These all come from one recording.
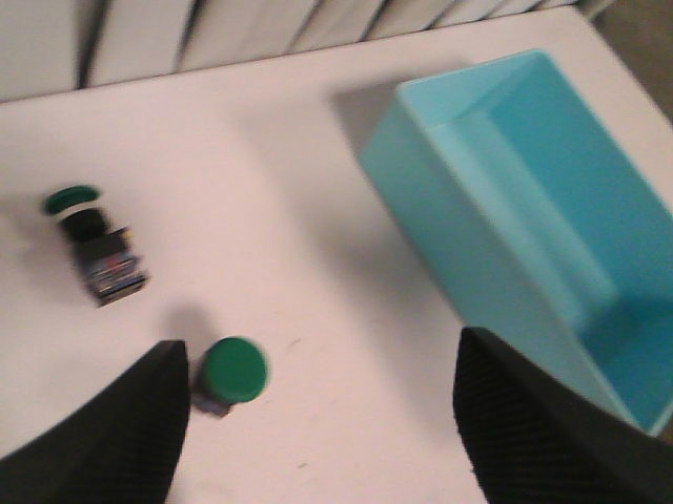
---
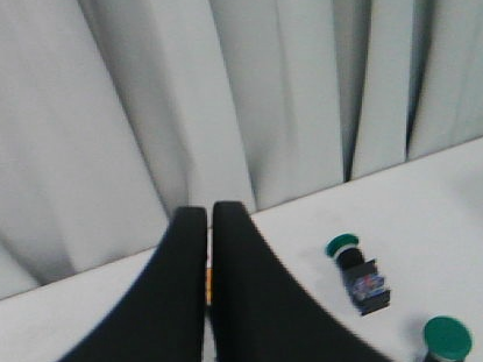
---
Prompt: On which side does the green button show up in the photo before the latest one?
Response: Left.

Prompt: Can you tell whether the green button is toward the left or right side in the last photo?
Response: Right.

